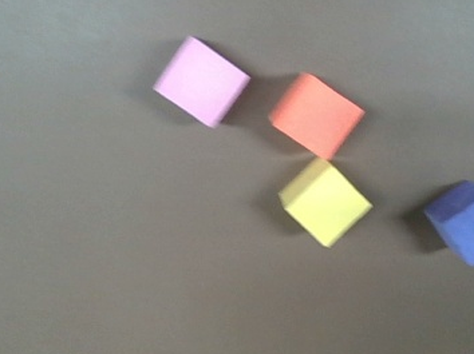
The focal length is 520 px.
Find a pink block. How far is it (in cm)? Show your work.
Location: (201, 82)
Endpoints: (171, 61), (232, 103)
Apparent size = sqrt((232 - 171)**2 + (103 - 61)**2) = 74 px
Physical size ~ 6.6 cm
Depth = focal length * physical size / apparent size = 520 * 6.6 / 74 = 46.4 cm
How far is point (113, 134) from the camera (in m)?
0.543
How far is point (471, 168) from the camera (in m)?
0.580
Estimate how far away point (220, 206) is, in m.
0.572
